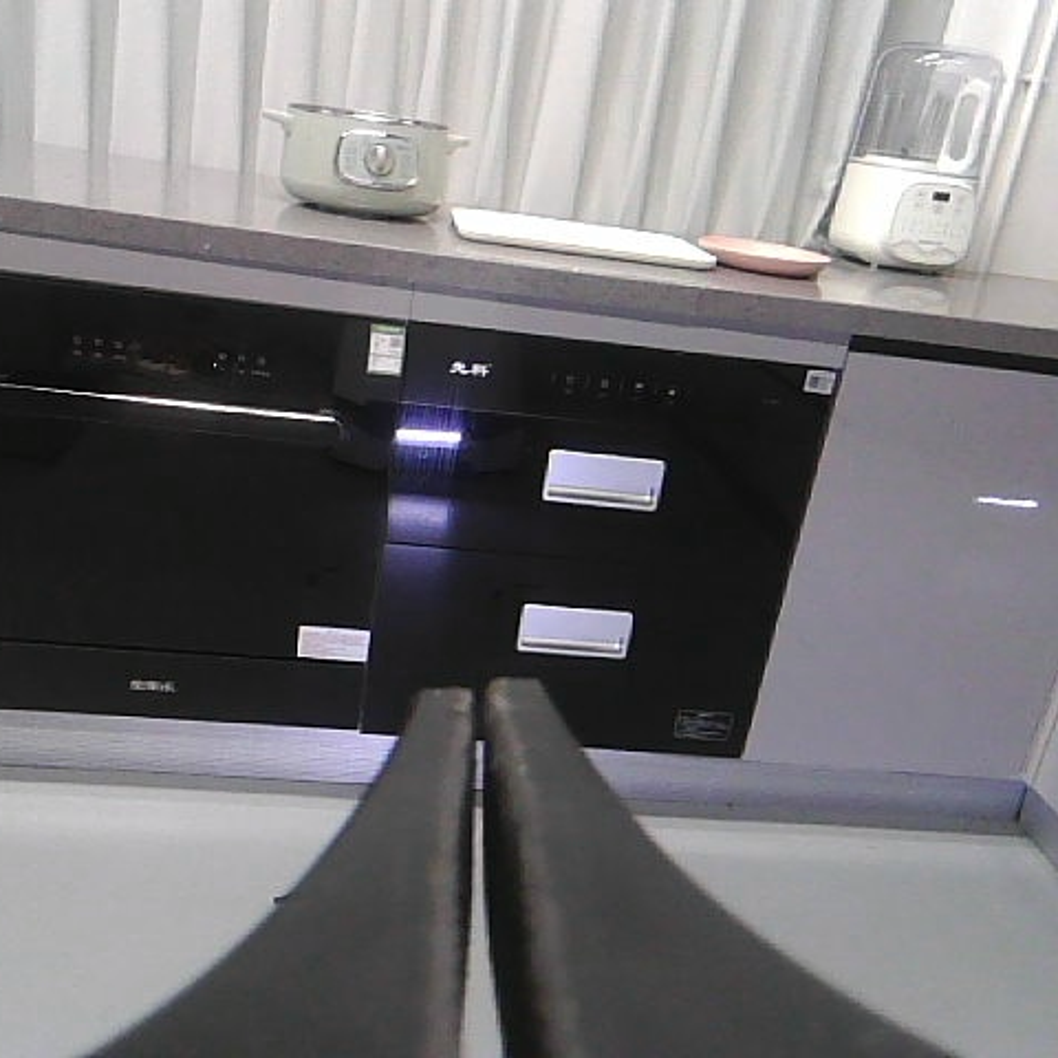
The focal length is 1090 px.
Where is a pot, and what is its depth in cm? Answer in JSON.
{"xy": [351, 159], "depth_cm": 151.2}
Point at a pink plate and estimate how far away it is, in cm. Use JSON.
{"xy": [752, 254], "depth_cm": 159.4}
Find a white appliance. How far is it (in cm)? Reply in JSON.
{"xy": [904, 210], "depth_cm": 182.3}
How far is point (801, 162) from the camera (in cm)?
199.6
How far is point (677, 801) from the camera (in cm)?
171.9
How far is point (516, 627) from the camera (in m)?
1.577
